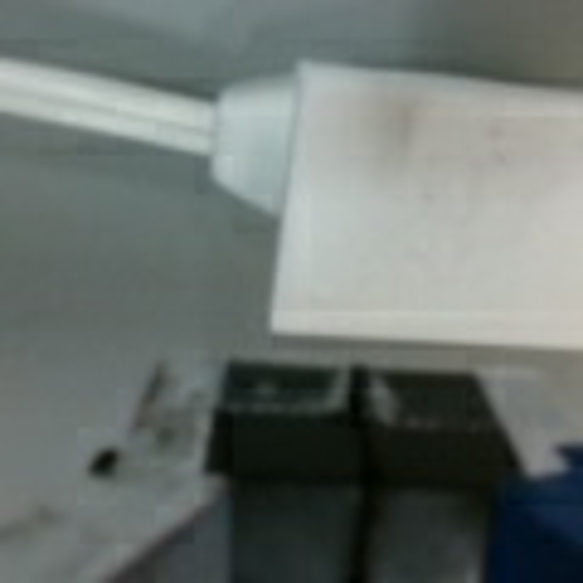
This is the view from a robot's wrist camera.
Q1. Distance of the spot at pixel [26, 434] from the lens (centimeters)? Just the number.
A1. 13

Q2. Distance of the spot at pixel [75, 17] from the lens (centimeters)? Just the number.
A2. 10

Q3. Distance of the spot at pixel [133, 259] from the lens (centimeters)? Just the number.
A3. 11

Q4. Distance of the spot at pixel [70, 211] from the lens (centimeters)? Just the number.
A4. 11

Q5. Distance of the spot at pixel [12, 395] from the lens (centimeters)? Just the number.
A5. 13

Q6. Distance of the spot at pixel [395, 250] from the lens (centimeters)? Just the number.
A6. 8

